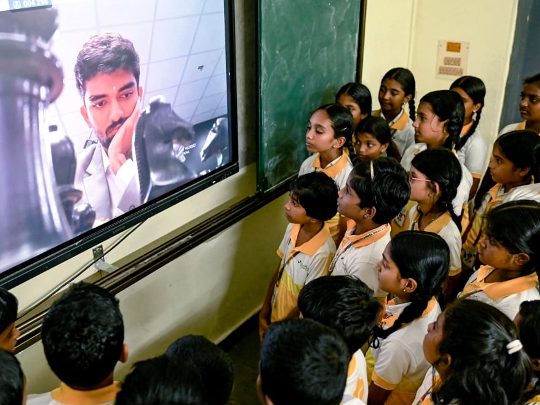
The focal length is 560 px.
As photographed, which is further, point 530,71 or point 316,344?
point 530,71

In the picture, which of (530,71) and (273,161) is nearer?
(273,161)

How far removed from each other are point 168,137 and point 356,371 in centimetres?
126

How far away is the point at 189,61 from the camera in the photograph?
2323mm

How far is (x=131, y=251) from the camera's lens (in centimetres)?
241

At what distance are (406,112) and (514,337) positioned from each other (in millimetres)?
2862

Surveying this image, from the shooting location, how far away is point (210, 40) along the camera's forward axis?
2407 mm

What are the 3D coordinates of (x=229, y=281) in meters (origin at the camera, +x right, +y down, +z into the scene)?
(-0.22, 0.44, 3.10)

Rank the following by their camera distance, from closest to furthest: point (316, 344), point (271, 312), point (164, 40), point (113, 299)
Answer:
point (316, 344)
point (113, 299)
point (164, 40)
point (271, 312)

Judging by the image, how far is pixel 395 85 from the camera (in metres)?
3.53

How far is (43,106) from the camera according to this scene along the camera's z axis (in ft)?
5.81

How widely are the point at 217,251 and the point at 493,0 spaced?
9.31ft

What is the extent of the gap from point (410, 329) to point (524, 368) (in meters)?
0.47

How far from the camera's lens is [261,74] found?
2778 mm

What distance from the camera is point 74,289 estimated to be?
1494 mm

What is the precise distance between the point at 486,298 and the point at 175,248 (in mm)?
1305

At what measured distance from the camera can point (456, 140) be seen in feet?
10.3

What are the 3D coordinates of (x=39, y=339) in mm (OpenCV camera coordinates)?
(-812, 484, 1974)

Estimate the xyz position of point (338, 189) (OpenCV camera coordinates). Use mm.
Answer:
(309, -61, 2545)

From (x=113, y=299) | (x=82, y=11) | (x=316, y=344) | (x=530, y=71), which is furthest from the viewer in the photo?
(x=530, y=71)

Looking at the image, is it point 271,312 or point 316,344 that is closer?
point 316,344

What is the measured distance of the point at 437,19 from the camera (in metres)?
4.36

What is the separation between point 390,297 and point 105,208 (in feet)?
3.61
